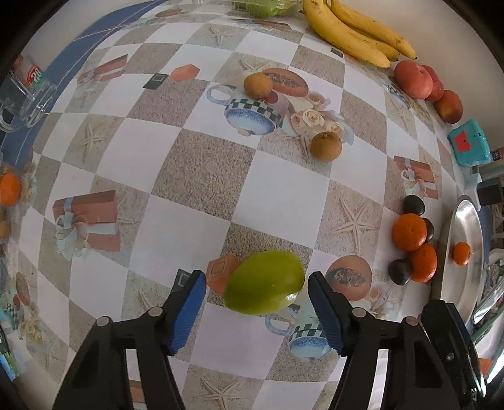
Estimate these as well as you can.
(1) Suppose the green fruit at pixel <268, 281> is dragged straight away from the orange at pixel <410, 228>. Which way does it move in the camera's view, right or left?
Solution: left
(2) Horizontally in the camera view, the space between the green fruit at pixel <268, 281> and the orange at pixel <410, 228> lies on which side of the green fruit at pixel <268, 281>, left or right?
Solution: right
